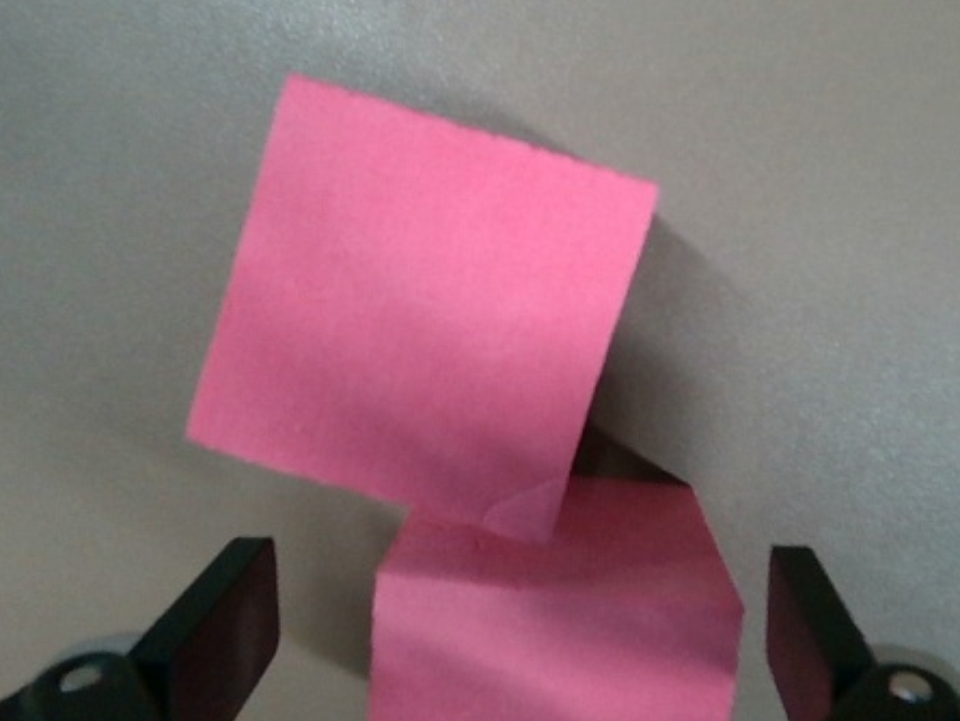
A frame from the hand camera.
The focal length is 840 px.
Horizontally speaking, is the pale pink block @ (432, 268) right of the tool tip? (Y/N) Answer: N
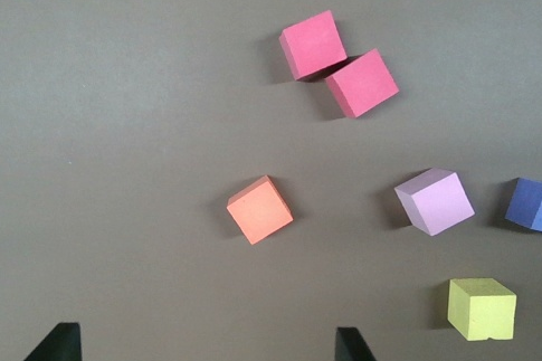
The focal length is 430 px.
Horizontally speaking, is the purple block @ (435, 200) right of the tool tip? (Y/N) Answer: Y
